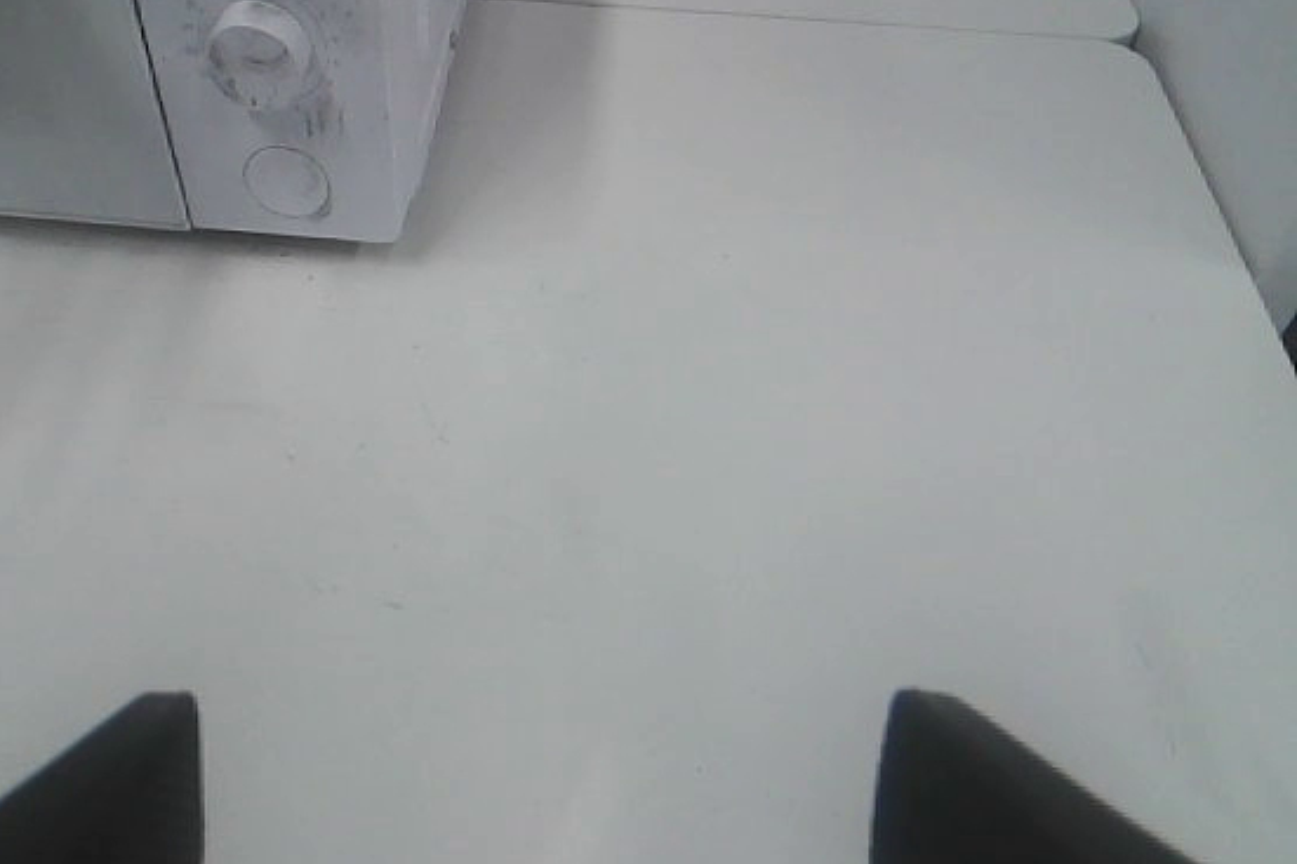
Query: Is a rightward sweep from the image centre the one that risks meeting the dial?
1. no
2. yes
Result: 1
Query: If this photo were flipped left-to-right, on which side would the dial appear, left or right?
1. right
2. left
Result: 1
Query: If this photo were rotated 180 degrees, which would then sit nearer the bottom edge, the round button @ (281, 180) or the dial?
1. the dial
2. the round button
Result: 1
